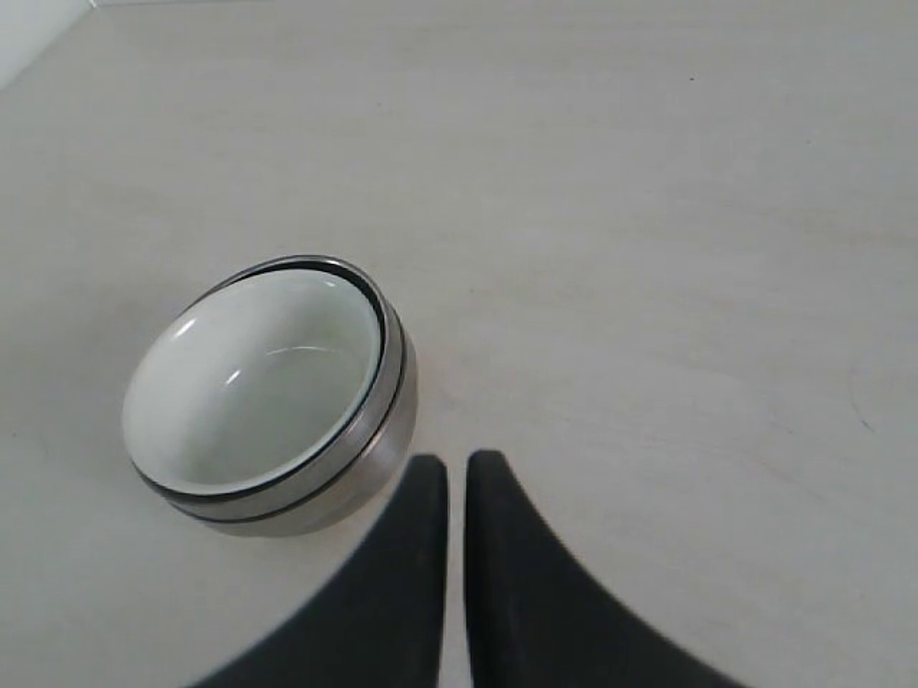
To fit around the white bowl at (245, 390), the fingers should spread 13 centimetres.
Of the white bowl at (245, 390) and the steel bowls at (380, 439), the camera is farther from the white bowl.
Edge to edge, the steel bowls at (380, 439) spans 13 centimetres.
